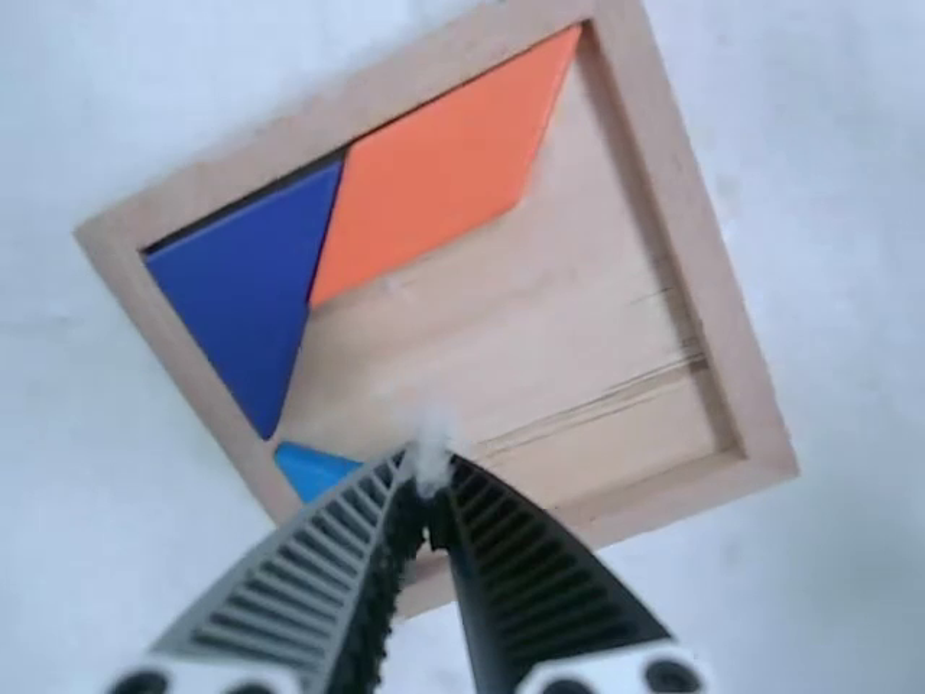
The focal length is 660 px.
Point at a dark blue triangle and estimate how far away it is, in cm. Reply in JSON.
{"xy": [236, 278], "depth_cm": 13.1}
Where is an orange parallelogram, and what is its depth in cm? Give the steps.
Position in the image: (438, 172)
Edge pixels: (414, 110), (476, 226)
Size in the image = √((476 - 414)² + (226 - 110)²) = 132 px
Real size ≈ 2.4 cm
Distance = focal length · real size / size in the image = 660 · 2.4 / 132 = 12.0 cm
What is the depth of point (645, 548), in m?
0.17
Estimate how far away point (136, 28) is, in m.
0.12
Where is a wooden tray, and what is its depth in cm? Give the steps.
Position in the image: (575, 333)
Edge pixels: (190, 400), (713, 215)
Size in the image = √((713 - 190)² + (400 - 215)²) = 555 px
Real size ≈ 11.6 cm
Distance = focal length · real size / size in the image = 660 · 11.6 / 555 = 13.8 cm
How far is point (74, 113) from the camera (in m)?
0.12
